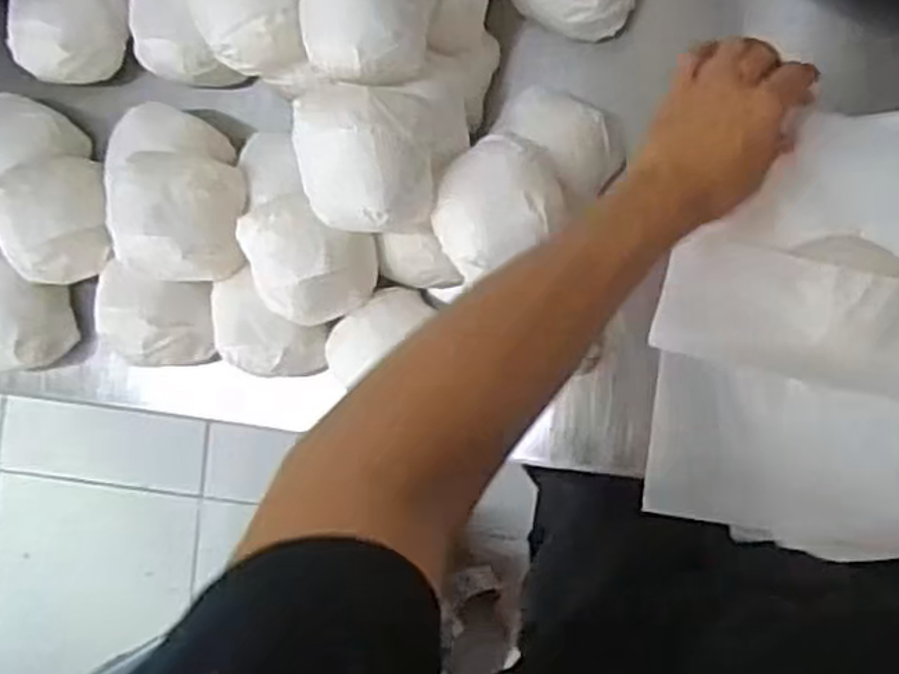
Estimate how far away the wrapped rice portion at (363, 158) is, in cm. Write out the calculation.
Endpoints: (364, 86), (364, 233)
Actual size ≈ 8.7 cm
Size in the image = 233 - 86 = 147 px
Focal length ≈ 890 px
Depth = focal length · actual size / size in the image = 890 · 8.7 / 147 = 52.7 cm
